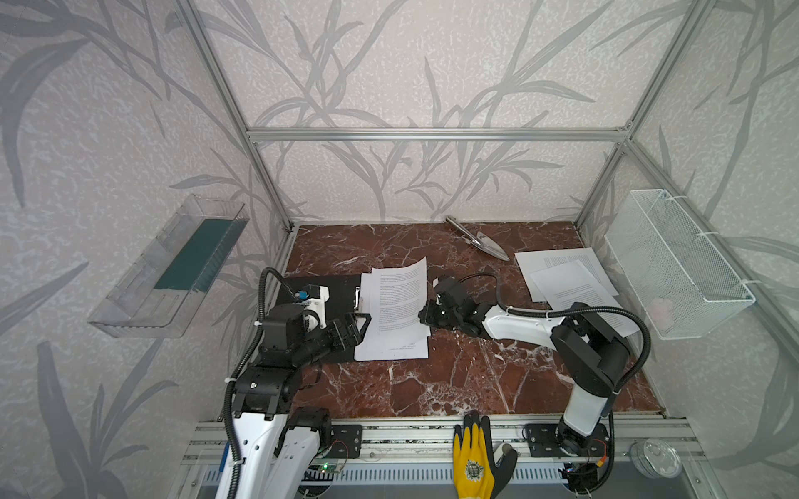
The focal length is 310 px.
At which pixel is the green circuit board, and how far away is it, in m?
(327, 468), 0.722 m
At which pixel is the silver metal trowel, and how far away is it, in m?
(479, 239), 1.176 m
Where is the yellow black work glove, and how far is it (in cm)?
(477, 474), 69.4 cm
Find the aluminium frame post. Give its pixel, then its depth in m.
(279, 206), 1.174 m
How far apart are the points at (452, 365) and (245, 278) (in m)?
0.716
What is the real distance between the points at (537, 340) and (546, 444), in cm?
36.5
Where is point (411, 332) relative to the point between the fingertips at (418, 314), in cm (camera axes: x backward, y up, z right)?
-2.7, -5.9, -2.3
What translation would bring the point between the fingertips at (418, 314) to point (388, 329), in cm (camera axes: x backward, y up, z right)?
-2.7, -5.1, -9.4
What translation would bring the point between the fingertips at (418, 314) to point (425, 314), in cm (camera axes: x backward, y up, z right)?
10.7, 2.1, 1.9
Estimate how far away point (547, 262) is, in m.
1.122
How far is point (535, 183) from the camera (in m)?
1.148
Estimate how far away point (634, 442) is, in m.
0.760
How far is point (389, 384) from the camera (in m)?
0.847
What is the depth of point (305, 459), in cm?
60.1
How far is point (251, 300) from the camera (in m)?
1.031
